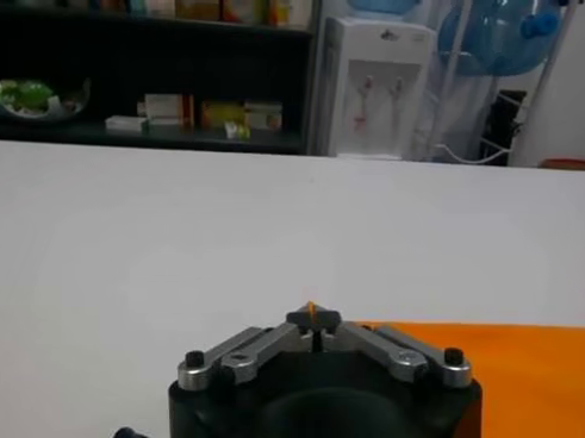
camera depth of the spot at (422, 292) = 266 mm
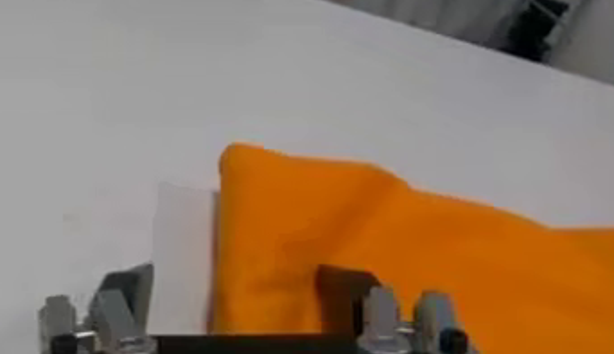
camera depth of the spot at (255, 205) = 265 mm
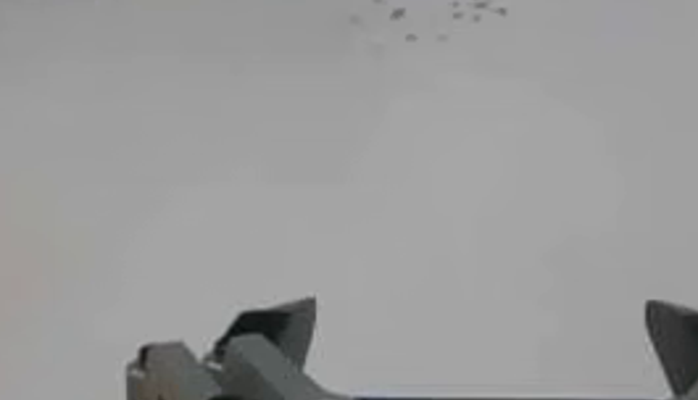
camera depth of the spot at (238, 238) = 387 mm
